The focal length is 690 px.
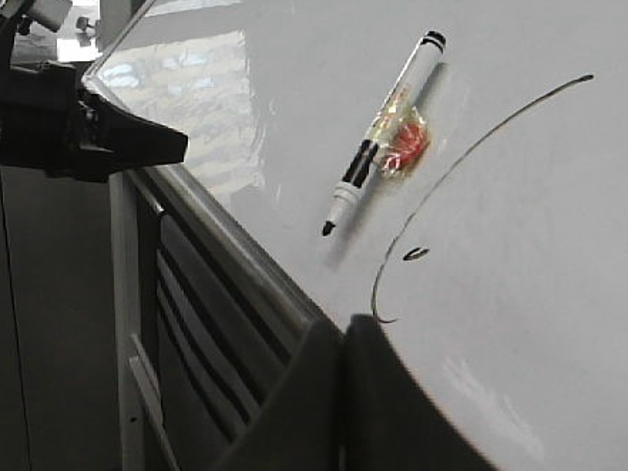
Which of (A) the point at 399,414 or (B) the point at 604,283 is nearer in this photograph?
(A) the point at 399,414

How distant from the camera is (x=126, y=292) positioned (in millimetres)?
892

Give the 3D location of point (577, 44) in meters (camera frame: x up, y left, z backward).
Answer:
(0.099, -0.138, -0.354)

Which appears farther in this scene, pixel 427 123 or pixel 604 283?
pixel 427 123

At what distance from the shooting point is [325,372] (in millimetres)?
94

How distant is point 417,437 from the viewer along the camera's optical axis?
0.078 metres

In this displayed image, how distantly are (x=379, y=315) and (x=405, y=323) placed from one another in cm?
1.8

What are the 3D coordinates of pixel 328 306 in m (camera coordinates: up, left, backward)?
(-0.039, -0.008, -0.384)

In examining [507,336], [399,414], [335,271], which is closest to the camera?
[399,414]

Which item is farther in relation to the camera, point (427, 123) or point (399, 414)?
point (427, 123)

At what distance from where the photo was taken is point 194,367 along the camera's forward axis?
602mm

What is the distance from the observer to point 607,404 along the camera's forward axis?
25.7cm

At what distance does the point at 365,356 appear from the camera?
98 mm

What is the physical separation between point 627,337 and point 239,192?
12.41 inches

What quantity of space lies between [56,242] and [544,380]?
1083 millimetres

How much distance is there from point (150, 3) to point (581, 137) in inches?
29.40

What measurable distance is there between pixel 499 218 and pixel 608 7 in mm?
129

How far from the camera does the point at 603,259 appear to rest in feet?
0.942

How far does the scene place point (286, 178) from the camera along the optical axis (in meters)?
0.479

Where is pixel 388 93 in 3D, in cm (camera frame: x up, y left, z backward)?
(9.3, -4.8, -44.6)

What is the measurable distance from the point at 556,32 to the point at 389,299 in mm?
172

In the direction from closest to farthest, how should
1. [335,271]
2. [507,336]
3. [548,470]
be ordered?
1. [548,470]
2. [507,336]
3. [335,271]

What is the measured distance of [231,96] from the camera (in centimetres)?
61.1
